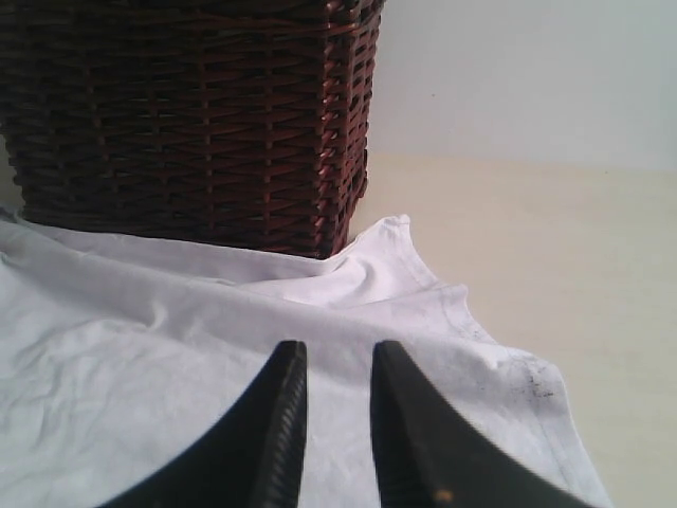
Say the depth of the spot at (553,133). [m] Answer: about 0.617 m
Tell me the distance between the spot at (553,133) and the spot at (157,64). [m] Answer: about 0.464 m
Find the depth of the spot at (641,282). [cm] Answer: about 43.6 cm
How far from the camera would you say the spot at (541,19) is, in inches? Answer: about 21.7 in
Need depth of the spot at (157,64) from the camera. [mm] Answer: about 337 mm
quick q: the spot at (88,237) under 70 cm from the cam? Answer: yes
